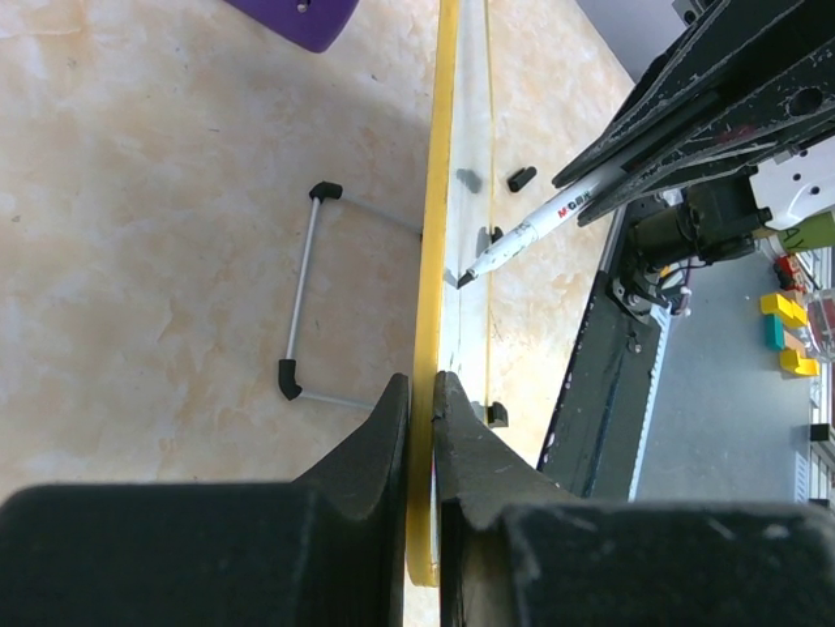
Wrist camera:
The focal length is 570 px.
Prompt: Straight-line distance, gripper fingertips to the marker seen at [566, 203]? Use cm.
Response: 10.1cm

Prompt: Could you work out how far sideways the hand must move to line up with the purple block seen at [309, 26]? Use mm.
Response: 83mm to the left

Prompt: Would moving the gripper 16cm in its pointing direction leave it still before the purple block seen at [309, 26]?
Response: Yes

